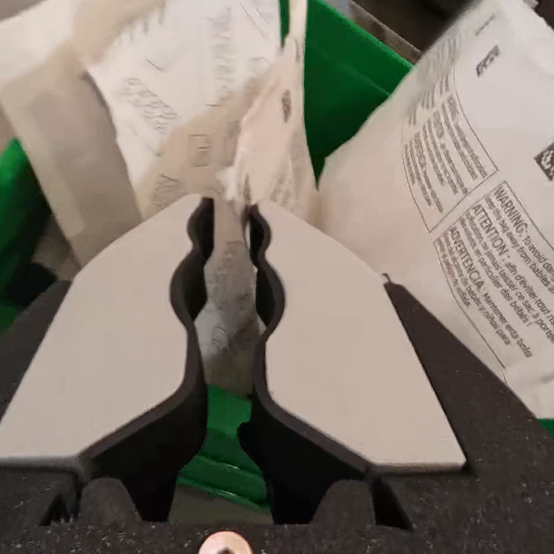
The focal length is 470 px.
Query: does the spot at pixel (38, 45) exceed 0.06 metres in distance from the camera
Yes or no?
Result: yes
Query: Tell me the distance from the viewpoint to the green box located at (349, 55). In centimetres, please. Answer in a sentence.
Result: The range from the camera to the green box located at (349, 55) is 34.2 centimetres.
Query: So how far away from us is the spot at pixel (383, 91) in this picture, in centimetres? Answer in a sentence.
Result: Relative to the camera, the spot at pixel (383, 91) sits at a depth of 36.2 centimetres.
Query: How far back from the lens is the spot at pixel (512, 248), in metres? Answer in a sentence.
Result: From the lens, the spot at pixel (512, 248) is about 0.143 metres away.
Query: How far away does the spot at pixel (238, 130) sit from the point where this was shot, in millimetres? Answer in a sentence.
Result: The spot at pixel (238, 130) sits 159 millimetres from the camera.
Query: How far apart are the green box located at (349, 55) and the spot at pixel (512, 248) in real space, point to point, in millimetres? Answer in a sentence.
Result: The segment joining the green box located at (349, 55) and the spot at pixel (512, 248) has a length of 255 millimetres.
